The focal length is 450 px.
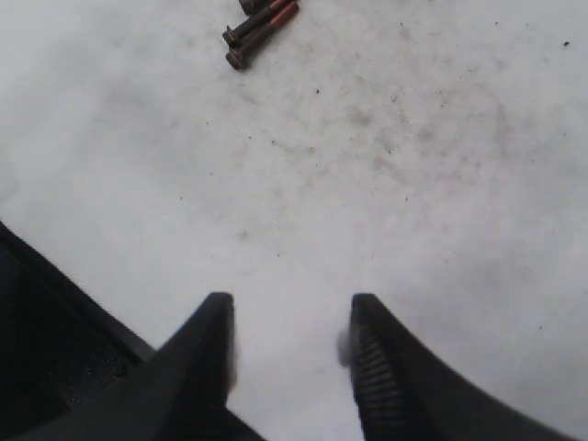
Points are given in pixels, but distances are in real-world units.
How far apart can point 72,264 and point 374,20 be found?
33.3 cm

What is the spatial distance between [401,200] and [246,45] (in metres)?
0.180

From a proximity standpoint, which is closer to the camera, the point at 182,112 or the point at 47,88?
the point at 182,112

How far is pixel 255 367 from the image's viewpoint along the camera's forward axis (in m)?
0.352

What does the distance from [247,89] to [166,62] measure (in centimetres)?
8.3

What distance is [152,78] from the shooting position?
40.6 cm

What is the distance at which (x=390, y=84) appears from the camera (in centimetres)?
35.2

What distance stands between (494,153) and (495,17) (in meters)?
0.103

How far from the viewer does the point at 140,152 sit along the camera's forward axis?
15.77 inches

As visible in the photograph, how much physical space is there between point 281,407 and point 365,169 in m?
0.192

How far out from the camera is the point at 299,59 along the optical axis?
1.224 feet

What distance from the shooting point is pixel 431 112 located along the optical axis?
1.122ft

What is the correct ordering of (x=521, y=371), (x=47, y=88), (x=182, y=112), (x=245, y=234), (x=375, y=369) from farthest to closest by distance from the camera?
1. (x=47, y=88)
2. (x=182, y=112)
3. (x=245, y=234)
4. (x=521, y=371)
5. (x=375, y=369)

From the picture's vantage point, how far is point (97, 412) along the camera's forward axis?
0.066 metres

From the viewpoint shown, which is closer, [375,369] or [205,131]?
[375,369]

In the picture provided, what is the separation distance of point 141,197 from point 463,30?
29.4cm

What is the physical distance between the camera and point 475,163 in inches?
12.99

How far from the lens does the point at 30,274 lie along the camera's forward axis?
1.351 ft

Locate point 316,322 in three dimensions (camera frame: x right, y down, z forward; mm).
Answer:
(16, 94, 344)

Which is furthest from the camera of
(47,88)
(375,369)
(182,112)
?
(47,88)

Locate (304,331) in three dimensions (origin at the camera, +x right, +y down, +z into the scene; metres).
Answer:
(0.007, 0.101, 0.346)

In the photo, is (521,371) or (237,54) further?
(237,54)

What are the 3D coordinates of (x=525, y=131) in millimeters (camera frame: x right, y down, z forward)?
(164, -49, 324)
